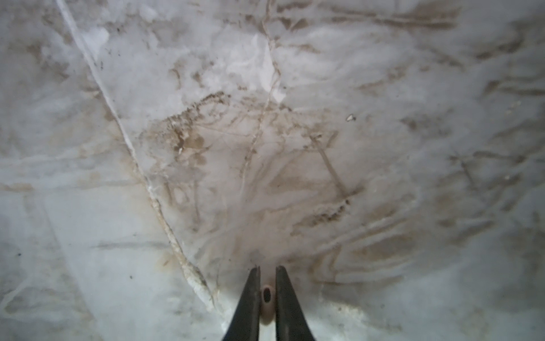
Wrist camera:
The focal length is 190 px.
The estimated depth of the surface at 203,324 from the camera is 112 millimetres.
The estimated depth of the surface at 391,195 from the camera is 90 millimetres.
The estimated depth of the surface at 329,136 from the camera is 94 millimetres.
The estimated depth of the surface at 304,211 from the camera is 98 millimetres.
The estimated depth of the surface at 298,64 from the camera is 95 millimetres.
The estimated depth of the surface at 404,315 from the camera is 92 millimetres.
